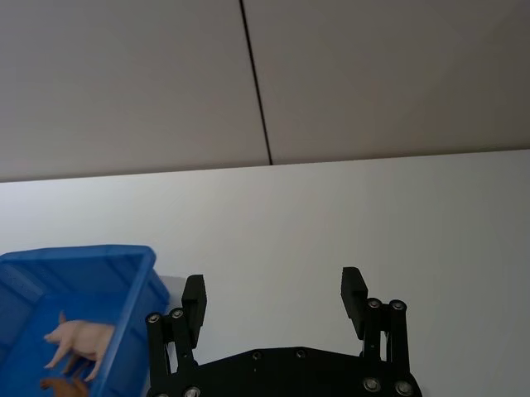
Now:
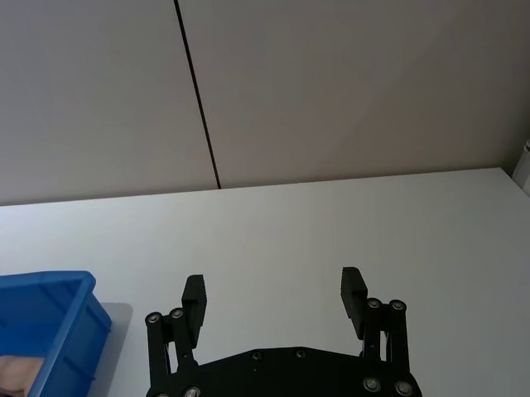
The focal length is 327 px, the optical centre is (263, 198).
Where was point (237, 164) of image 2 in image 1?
[290, 139]
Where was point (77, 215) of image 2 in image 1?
[133, 189]
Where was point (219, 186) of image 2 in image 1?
[271, 162]
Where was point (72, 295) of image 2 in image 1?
[135, 269]
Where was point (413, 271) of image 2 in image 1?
[485, 260]
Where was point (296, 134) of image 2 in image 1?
[355, 107]
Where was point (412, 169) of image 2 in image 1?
[485, 145]
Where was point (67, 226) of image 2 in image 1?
[124, 199]
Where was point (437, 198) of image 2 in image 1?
[514, 179]
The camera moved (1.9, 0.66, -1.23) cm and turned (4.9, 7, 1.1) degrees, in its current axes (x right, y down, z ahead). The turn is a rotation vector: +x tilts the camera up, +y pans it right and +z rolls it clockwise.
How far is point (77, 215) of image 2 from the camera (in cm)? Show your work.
In image 1: (133, 189)
Lens distortion: small
Without the rotation = (133, 189) rotated by (-4.9, -7, -1.1) degrees = (84, 220)
Disparity in x = 84 - 77 = 7 px, too small to triangulate
Estimated depth ~ 49.0 cm
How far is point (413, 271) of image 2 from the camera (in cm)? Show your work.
In image 1: (485, 260)
Lens distortion: small
Without the rotation = (485, 260) rotated by (-4.9, -7, -1.1) degrees = (436, 280)
Disparity in x = 436 - 413 = 23 px
Pixels from centre = 436 - 263 = 173 px
Depth = (focal length * move right - pixels from centre * move ahead) / disparity = (327 * 1.9 - 173 * (-1.23)) / 23 = (621.3 - (-212.79)) / 23 = 834.09 / 23 = 36.3 cm
